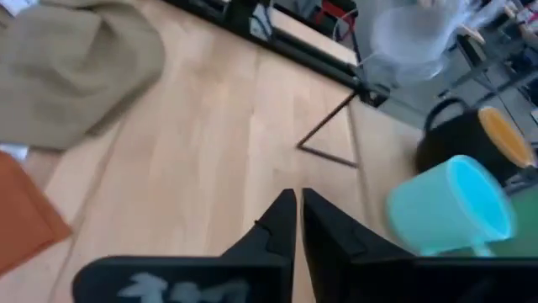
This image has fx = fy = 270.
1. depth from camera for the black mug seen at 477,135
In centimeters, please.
32.6
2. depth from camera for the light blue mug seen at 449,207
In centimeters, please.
25.1
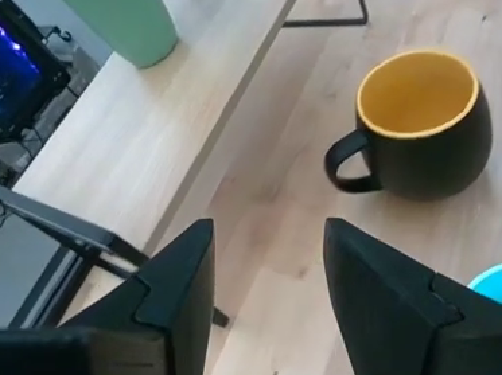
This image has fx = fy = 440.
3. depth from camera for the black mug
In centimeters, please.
30.4
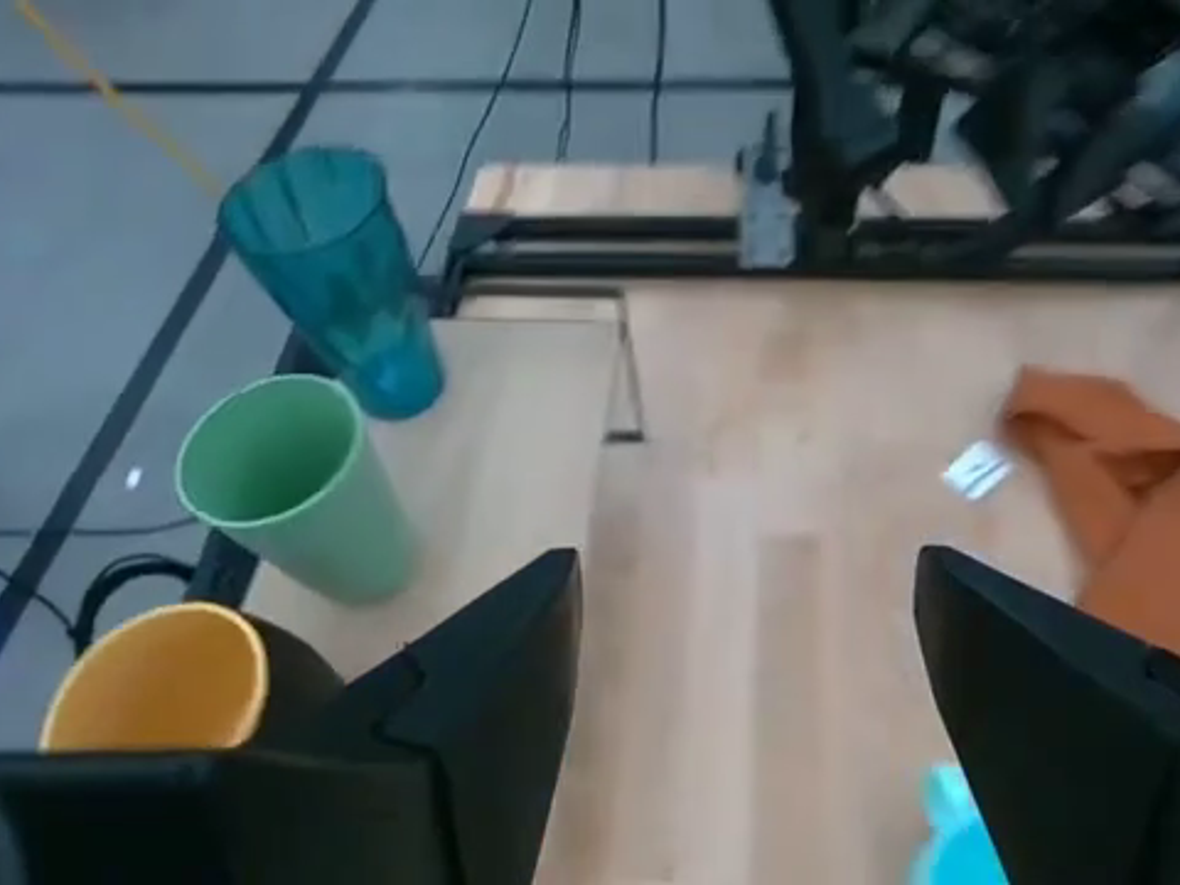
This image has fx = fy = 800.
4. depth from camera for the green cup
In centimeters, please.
41.0
